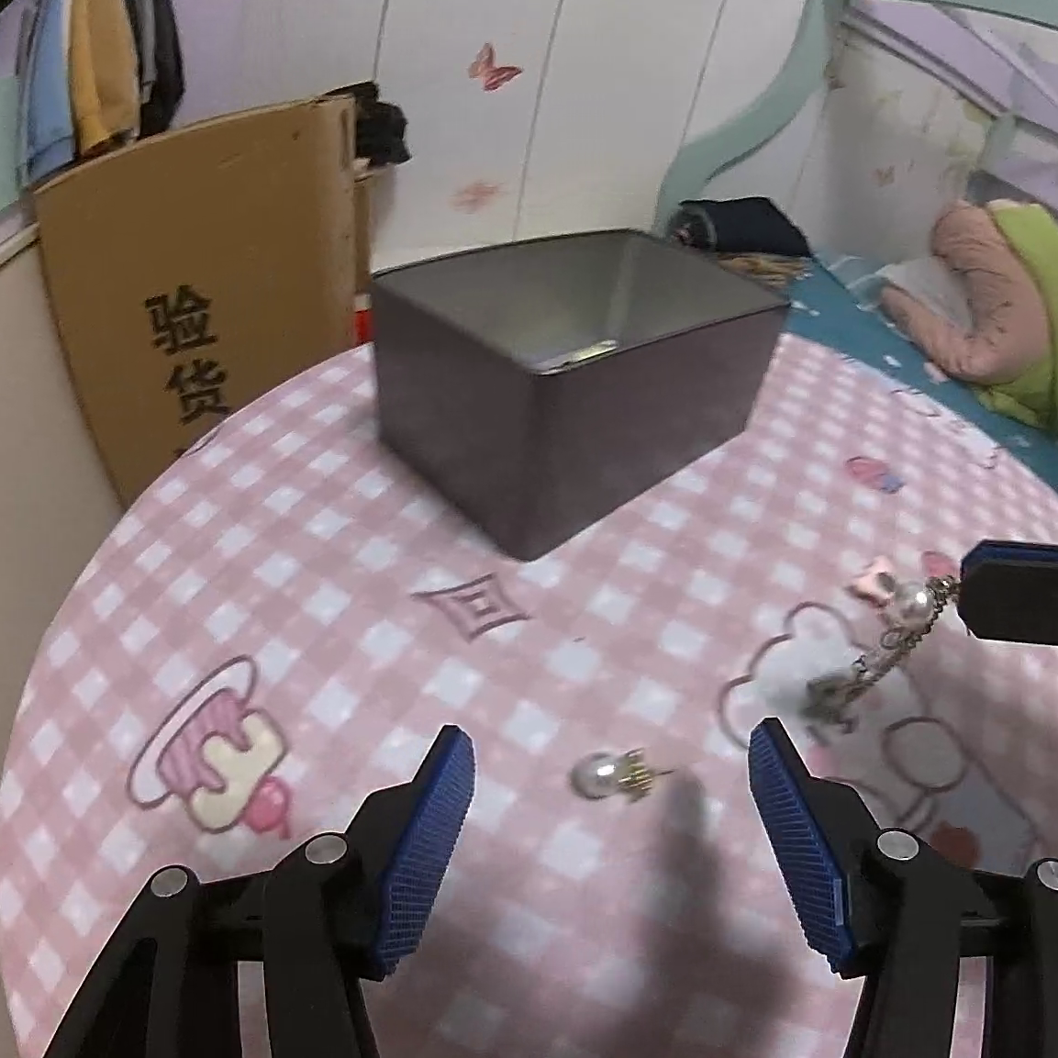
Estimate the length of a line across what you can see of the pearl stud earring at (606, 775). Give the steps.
Physical span ≈ 2.4 cm
Edge pixels: (568, 775), (662, 775)
Span in the image = 662 - 568 = 94 px
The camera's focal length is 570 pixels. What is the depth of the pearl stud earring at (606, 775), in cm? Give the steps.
Depth = focal length × physical span / span in the image = 570 × 2.4 / 94 = 14.6 cm
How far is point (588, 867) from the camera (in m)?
0.125
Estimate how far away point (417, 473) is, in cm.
19.7
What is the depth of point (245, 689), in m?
0.134
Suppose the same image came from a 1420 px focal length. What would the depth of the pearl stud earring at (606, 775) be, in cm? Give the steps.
Depth = focal length × physical span / span in the image = 1420 × 2.4 / 94 = 36.3 cm
